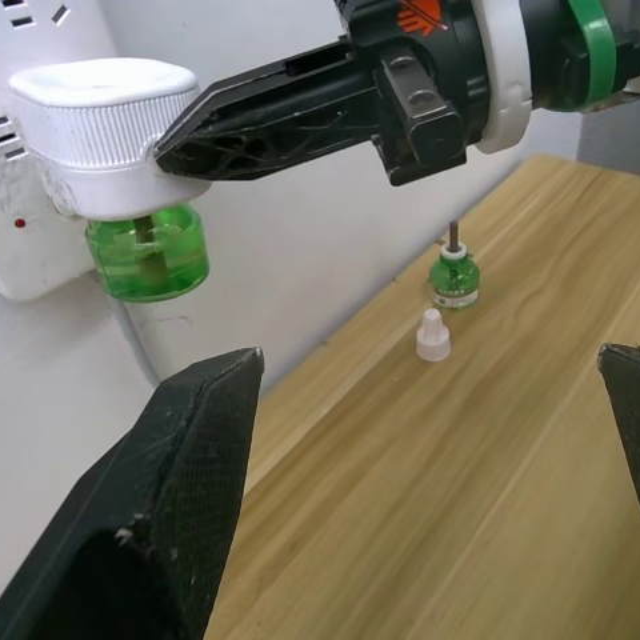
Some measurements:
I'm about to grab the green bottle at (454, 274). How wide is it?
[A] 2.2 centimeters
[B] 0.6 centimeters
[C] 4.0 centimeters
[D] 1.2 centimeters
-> [C]
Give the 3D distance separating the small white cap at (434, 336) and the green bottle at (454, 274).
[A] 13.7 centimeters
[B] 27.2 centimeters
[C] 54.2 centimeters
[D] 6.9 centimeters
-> [D]
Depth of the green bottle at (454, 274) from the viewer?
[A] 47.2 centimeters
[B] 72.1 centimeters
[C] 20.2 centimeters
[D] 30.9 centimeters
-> [A]
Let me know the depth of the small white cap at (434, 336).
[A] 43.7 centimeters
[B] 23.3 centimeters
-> [A]
